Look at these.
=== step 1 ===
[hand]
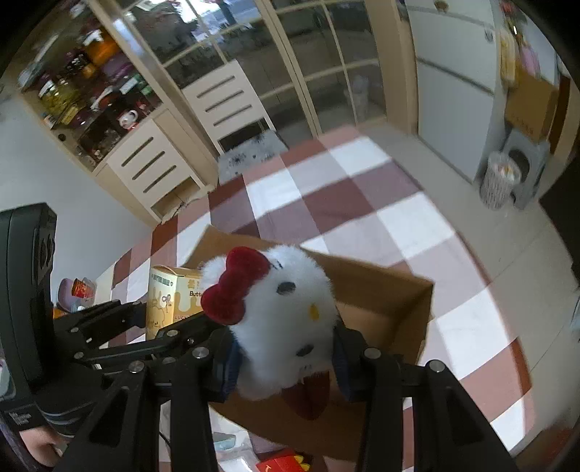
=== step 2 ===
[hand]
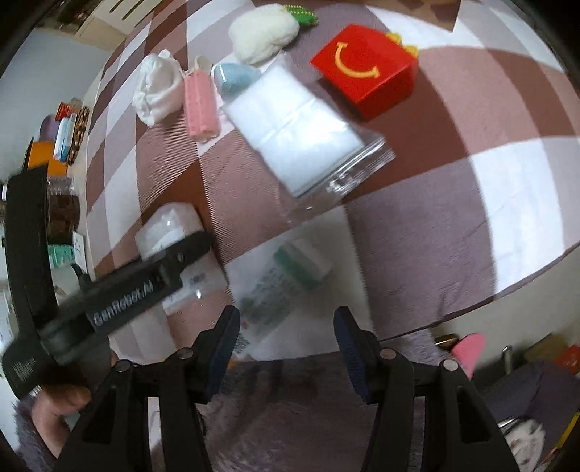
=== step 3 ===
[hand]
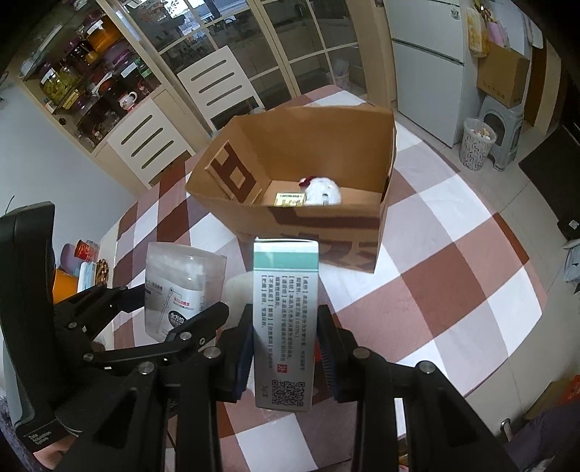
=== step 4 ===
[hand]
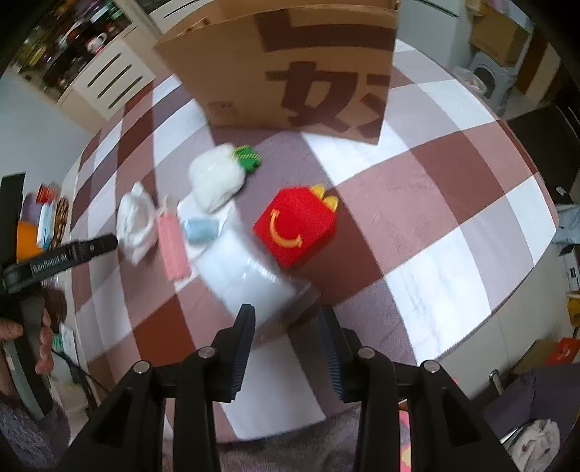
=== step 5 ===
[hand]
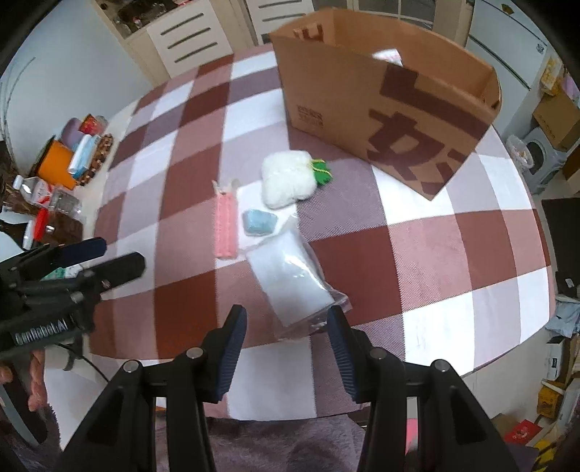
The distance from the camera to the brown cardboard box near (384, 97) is fifteen centimetres.
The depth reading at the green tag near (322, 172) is twenty-five centimetres.
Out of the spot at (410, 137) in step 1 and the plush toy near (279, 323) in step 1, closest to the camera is the plush toy near (279, 323) in step 1.
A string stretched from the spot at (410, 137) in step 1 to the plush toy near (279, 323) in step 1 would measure one hundred eighty-four centimetres.
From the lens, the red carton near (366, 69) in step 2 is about nine centimetres away.
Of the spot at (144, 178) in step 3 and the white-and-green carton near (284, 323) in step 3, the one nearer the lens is the white-and-green carton near (284, 323) in step 3.
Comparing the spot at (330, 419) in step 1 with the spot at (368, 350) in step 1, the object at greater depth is the spot at (330, 419) in step 1.
